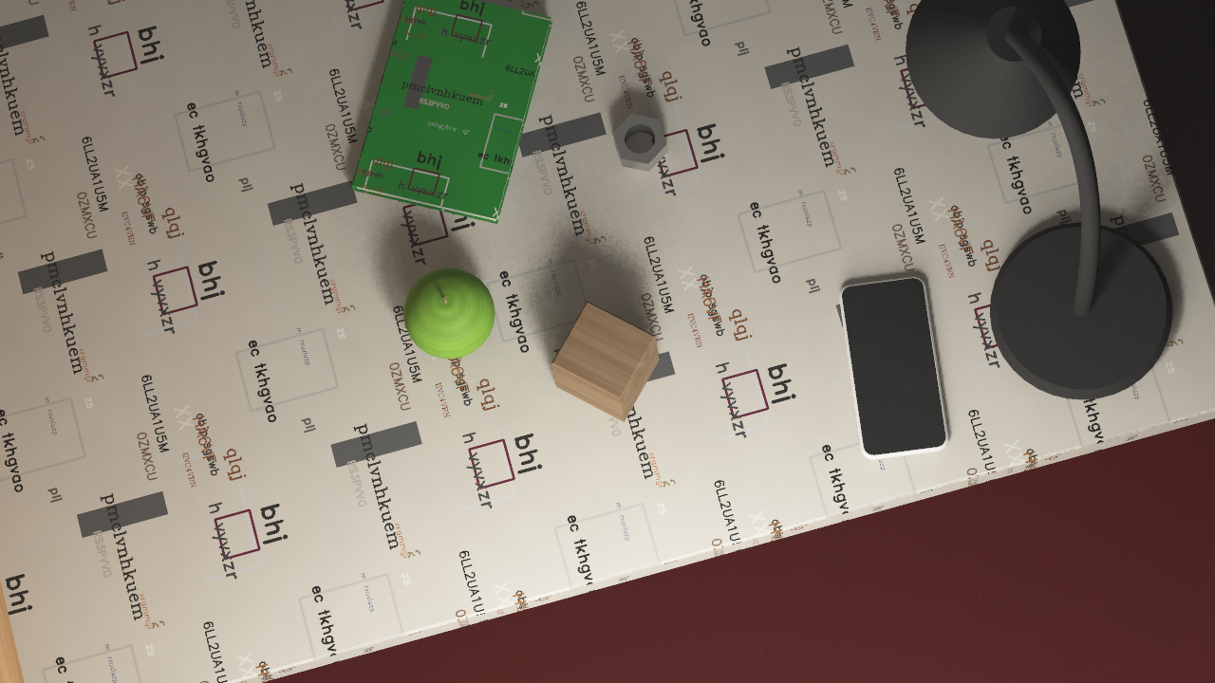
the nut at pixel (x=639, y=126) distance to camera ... 10.6 feet
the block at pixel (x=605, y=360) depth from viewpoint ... 10.2 feet
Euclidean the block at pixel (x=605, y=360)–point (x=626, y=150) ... 0.6 feet
